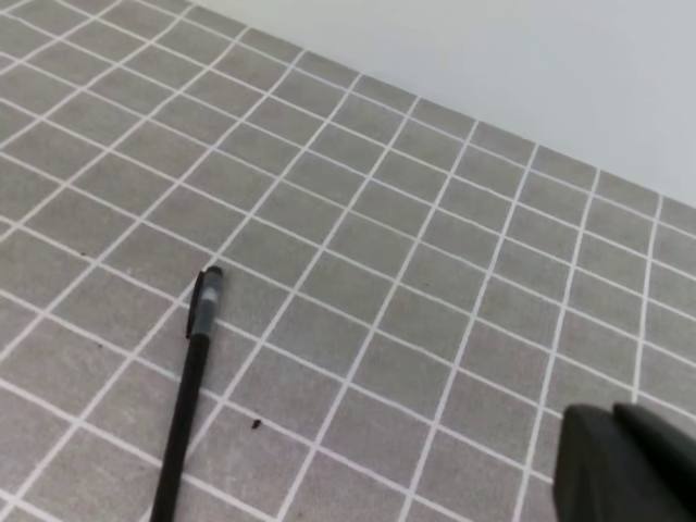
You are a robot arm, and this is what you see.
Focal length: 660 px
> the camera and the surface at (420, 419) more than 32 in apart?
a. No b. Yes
a. No
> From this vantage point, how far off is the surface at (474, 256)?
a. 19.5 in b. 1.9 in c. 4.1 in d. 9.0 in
a. 19.5 in
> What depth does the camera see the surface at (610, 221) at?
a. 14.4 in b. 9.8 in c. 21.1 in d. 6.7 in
c. 21.1 in
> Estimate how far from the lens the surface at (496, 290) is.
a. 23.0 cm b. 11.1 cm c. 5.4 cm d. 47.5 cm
d. 47.5 cm
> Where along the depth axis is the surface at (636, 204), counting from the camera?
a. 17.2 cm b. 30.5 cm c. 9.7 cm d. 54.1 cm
d. 54.1 cm
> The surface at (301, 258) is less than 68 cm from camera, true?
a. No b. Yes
b. Yes
